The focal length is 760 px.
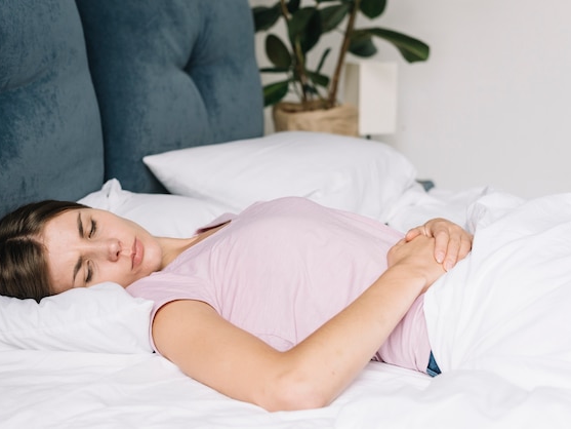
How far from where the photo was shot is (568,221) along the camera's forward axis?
125 cm

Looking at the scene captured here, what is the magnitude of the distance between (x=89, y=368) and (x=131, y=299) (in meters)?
0.13

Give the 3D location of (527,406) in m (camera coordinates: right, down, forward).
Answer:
(0.28, 0.22, 0.89)

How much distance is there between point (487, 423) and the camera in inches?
34.5

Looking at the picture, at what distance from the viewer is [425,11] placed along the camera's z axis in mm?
3191

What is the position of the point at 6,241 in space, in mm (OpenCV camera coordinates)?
(-488, 48, 1322)

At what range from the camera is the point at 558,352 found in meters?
0.98

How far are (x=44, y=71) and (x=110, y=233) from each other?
481mm

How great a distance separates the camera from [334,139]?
2.07 m

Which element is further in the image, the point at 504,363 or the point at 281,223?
the point at 281,223

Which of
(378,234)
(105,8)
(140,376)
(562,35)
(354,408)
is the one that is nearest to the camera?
(354,408)

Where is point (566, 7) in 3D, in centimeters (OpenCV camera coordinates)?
(105, -77, 285)

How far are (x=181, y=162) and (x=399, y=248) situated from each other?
0.79 meters

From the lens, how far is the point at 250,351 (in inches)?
40.8

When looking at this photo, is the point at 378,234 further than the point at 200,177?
No

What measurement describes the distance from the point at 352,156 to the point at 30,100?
815 mm

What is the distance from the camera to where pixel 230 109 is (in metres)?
2.19

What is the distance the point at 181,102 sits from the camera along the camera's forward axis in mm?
1990

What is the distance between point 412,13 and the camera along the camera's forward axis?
3.23 m

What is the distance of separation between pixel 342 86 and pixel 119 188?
192 cm

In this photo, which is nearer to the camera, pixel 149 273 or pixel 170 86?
pixel 149 273

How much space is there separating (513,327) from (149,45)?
123cm

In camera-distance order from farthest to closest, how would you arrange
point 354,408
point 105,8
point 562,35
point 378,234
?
point 562,35, point 105,8, point 378,234, point 354,408
